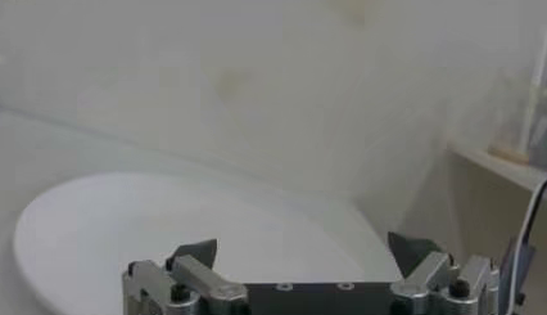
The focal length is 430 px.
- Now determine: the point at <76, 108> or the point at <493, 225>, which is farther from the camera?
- the point at <493, 225>
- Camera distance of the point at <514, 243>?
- 19.2 in
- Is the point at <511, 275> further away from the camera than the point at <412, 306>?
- yes
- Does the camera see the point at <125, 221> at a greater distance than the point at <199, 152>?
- no
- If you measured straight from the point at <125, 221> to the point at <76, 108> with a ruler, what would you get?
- 12.3 in
